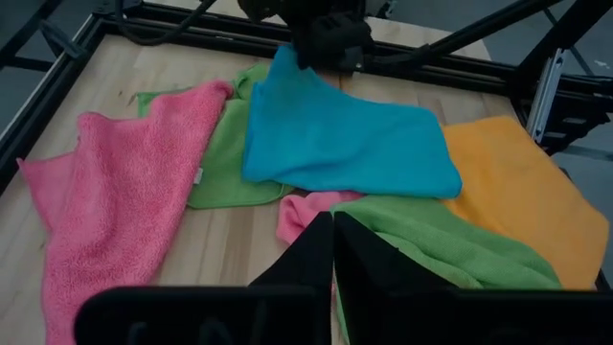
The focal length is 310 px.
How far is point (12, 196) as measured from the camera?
334 mm

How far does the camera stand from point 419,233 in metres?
0.343

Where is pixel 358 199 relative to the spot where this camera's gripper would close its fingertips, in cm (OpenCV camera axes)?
(5.1, 1.1, 26.8)

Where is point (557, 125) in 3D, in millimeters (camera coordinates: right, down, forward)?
(513, -104, 631)

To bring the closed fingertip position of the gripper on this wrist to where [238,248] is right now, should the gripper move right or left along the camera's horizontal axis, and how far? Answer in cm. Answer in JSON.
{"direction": "left", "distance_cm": 8.9}

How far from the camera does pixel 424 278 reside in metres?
0.062

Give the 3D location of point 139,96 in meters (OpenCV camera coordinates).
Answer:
(-0.239, -0.112, 0.435)

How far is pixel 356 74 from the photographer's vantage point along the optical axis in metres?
0.545

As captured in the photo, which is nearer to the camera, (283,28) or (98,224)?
(98,224)

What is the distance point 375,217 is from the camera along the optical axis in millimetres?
341

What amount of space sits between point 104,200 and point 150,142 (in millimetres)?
81

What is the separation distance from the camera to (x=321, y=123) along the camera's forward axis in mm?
455

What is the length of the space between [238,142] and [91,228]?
0.183 metres

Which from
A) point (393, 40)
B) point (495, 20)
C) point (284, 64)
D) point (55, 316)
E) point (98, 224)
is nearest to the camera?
point (55, 316)

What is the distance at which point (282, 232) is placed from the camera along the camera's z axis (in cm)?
33.8

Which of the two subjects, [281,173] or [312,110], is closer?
[281,173]

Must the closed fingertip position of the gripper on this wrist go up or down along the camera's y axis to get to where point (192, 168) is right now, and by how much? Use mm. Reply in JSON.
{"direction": "up", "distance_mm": 27}

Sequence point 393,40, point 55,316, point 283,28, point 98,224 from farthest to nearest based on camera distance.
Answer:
point 393,40 > point 283,28 > point 98,224 > point 55,316

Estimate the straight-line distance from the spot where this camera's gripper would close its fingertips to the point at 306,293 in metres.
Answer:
0.075

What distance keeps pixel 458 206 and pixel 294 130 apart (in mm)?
244

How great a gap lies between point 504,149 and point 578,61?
9.050 ft

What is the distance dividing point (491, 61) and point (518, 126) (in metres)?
0.166

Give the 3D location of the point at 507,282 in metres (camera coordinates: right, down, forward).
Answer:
(0.213, 0.115, 0.329)

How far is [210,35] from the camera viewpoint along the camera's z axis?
0.511 m

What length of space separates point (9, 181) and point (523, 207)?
644 millimetres

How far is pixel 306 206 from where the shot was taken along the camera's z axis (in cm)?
34.2

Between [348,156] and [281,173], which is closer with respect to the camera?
[281,173]
